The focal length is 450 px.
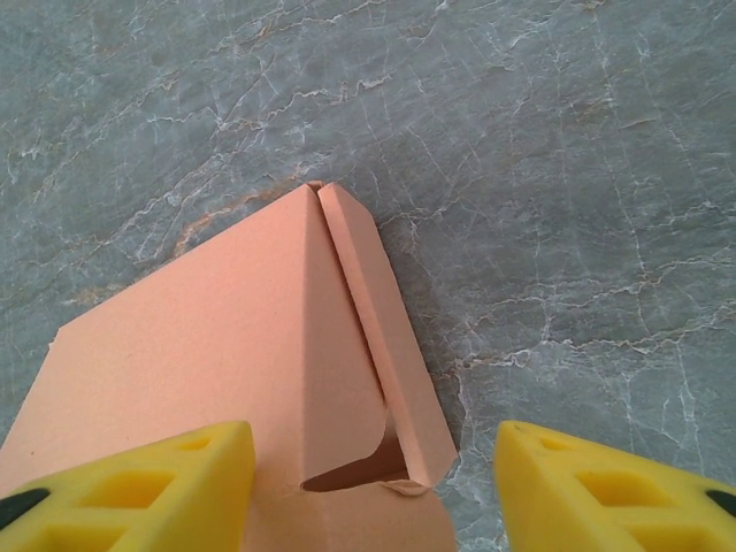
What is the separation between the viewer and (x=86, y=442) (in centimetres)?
14.5

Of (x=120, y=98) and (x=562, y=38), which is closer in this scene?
(x=562, y=38)

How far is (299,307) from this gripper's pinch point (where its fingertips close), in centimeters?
4.4

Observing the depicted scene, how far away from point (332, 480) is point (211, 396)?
0.138 feet

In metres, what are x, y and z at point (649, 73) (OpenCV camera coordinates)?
(0.096, -0.069, 0.154)

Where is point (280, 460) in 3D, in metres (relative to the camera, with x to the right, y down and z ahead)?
(-0.020, 0.042, 0.099)

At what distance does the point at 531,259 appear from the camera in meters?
0.162

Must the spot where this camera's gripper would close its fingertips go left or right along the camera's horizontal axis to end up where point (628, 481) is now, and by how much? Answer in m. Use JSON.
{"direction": "right", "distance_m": 0.040}

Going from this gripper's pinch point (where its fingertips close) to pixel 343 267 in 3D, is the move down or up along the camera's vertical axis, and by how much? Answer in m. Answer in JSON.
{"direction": "up", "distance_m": 0.037}

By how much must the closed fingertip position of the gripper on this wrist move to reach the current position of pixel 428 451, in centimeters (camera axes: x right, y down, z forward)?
(1.6, 1.8, 4.0)

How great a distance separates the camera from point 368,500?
4.06 inches

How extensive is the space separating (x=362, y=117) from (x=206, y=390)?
133 mm

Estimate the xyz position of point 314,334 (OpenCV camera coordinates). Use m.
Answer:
(-0.015, 0.016, 0.120)

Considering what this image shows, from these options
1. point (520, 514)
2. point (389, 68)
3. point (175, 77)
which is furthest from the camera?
point (175, 77)

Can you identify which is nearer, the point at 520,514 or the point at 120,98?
the point at 520,514

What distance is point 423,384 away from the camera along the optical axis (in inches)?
6.20

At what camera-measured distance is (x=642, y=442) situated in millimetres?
141

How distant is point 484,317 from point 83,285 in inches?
9.24

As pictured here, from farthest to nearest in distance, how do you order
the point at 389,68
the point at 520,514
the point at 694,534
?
the point at 389,68
the point at 520,514
the point at 694,534

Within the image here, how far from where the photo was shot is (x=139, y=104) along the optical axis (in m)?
0.266

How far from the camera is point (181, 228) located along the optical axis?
0.778ft

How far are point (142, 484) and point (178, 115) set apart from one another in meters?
0.227

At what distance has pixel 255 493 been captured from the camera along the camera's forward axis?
97mm

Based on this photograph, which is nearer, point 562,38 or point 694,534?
point 694,534

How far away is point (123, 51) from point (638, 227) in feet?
0.999

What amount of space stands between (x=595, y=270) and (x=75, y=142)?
1.021 feet

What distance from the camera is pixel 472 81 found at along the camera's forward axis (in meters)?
0.181
